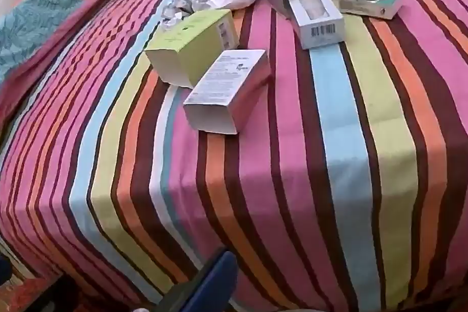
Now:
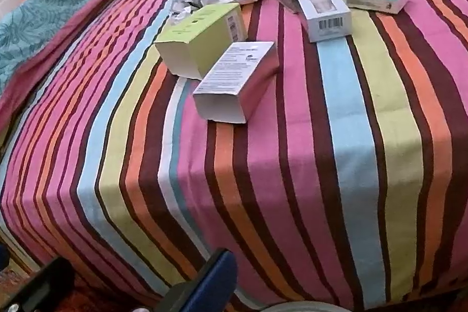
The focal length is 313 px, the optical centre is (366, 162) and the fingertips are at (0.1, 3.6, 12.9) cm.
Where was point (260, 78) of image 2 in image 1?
[251, 88]
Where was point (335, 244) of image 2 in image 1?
[329, 254]
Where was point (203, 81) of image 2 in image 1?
[193, 91]
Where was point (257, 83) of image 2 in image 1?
[248, 93]
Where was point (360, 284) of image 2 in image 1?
[355, 293]
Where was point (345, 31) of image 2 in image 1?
[338, 37]
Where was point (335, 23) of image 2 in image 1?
[327, 30]
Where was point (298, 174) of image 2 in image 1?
[290, 186]
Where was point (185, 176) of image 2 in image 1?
[177, 188]
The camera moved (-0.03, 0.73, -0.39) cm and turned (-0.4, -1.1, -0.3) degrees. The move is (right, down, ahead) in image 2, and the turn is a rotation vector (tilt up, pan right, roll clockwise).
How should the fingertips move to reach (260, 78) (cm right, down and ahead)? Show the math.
In image 1: (251, 88)
Lens distortion: too large to triangulate
Depth ~ 24.5 cm
Right of the camera ~ -8.9 cm
Down from the camera ~ -7.0 cm
Offset = (right, down, depth) - fingertips = (-8.9, -7.0, 24.5) - (0.1, 3.6, 12.9) = (-9.0, -10.6, 11.6) cm
Between the fingers? no
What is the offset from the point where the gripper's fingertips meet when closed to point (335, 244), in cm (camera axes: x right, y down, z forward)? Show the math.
In image 1: (329, 254)
Lens distortion: small
Without the rotation = (329, 254) rotated by (0.4, 1.1, 0.3) degrees = (335, 251)
Parallax in y = 251 - 244 = 7 px, too small to triangulate
Depth ~ 28.9 cm
Right of the camera ~ -3.0 cm
Down from the camera ~ 7.8 cm
Offset = (right, down, depth) - fingertips = (-3.0, 7.8, 28.9) - (0.1, 3.6, 12.9) = (-3.1, 4.2, 16.0) cm
Between the fingers? no
